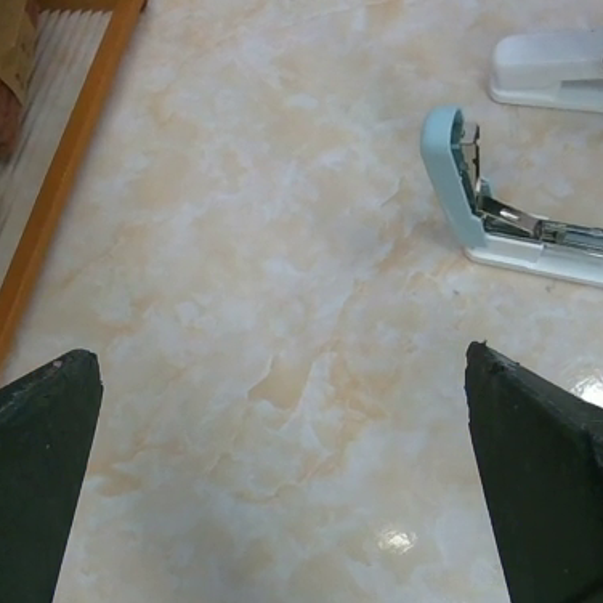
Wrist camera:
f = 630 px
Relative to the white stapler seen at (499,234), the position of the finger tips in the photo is lower.
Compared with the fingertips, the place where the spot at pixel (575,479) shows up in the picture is lower.
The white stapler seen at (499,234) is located 0.252 m from the end effector's fingertips.
